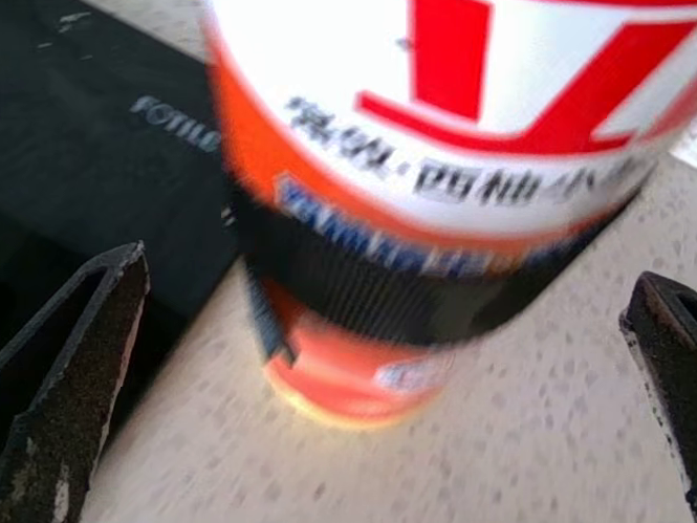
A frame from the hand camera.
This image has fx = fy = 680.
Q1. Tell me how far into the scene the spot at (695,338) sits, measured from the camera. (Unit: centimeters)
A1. 10.2 cm

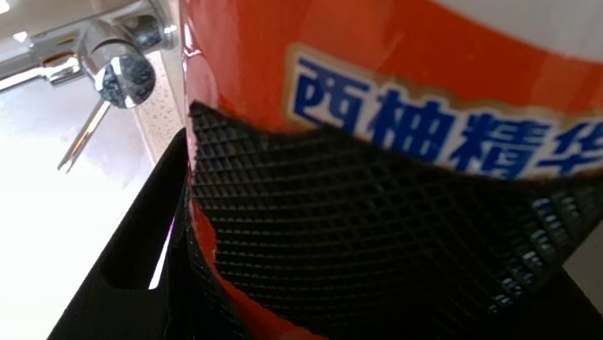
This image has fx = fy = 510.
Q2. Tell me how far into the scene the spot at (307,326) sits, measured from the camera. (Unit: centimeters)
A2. 7.7 cm

